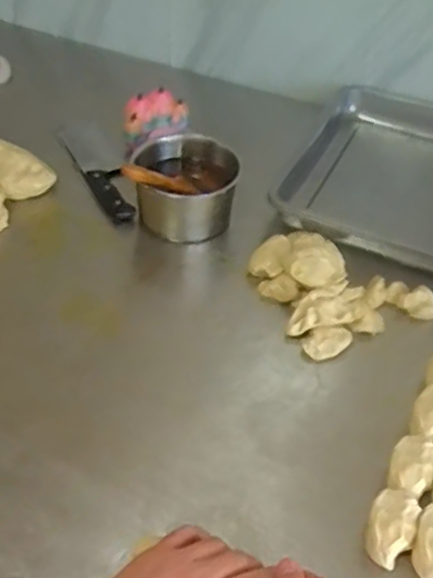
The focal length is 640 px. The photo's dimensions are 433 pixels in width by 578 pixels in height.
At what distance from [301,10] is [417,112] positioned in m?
0.291

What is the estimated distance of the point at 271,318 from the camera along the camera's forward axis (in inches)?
34.25

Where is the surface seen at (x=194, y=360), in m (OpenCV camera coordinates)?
(-0.029, 0.091, 0.805)

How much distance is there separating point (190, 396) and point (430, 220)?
2.399 feet

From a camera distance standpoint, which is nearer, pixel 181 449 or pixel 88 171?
pixel 181 449

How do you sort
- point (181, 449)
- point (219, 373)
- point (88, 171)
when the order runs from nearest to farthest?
point (181, 449) < point (219, 373) < point (88, 171)

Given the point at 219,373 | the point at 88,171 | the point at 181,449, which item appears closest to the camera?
the point at 181,449

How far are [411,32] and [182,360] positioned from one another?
0.749 metres

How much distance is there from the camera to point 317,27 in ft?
4.066

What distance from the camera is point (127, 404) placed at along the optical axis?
742mm

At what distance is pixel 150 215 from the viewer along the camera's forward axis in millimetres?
992

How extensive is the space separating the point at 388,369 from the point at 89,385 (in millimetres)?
379

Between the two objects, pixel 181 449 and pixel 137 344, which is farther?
pixel 137 344

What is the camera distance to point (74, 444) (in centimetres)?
69.6

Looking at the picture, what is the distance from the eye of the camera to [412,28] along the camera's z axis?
1152mm

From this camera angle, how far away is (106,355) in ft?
2.621

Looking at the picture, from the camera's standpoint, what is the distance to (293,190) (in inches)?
41.33

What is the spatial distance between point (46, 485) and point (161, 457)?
0.411 feet

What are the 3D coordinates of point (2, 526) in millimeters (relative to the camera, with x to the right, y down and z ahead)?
(-209, 231, 606)

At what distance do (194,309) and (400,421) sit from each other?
30.7cm

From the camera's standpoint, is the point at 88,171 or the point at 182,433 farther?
the point at 88,171

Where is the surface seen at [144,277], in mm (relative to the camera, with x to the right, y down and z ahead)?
(-108, -17, 938)

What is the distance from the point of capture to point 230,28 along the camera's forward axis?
1336mm
